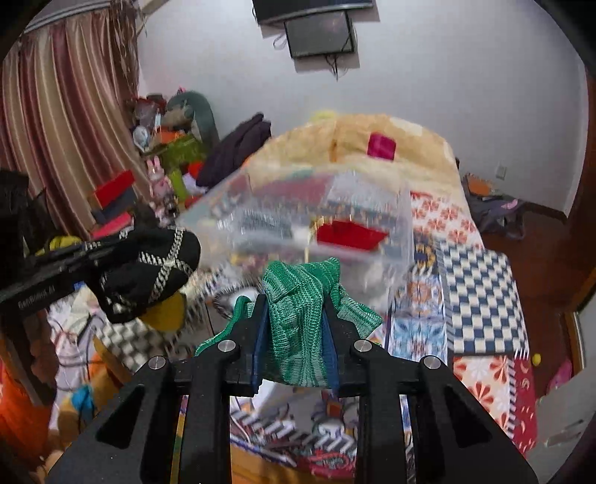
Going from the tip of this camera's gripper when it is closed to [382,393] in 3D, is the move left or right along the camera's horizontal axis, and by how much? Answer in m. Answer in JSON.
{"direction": "right", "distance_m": 0.026}

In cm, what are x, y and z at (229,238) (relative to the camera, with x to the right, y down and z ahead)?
(-6.3, -0.9, 23.1)

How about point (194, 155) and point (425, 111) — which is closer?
point (425, 111)

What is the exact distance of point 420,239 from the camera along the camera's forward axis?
29.1 centimetres

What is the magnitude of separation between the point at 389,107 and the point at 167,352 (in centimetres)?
156.4

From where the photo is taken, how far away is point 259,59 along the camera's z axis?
3.878 ft

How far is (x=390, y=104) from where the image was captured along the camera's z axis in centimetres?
113.6

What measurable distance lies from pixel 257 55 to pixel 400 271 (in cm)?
168.7

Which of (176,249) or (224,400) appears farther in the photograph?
(176,249)

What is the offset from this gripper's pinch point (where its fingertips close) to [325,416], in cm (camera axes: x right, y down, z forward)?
(2.5, 9.8, 1.6)

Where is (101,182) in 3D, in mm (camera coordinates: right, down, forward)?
(-1534, -519, 1333)

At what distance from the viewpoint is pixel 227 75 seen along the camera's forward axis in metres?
1.32

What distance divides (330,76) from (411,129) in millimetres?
887

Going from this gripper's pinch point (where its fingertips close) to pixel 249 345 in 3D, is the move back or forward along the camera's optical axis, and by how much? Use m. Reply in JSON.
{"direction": "back", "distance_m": 0.049}

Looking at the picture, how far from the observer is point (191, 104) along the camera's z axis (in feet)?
4.72

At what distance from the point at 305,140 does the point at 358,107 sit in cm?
84.3

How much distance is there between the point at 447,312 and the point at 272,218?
0.29 meters

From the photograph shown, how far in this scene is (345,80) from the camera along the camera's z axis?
1.14 m

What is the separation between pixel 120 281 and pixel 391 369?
17.3 cm

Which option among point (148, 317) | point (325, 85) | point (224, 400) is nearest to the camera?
point (224, 400)

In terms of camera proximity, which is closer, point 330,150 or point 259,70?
point 330,150

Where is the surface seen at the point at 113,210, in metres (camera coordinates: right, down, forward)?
(-0.950, -0.196, 0.949)

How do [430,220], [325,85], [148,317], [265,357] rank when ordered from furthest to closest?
[325,85] > [430,220] > [148,317] > [265,357]

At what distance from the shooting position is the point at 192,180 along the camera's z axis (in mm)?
1135

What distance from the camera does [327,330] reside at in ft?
0.31

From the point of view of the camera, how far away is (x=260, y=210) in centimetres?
39.4

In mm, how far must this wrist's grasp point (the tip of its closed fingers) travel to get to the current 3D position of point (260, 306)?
31
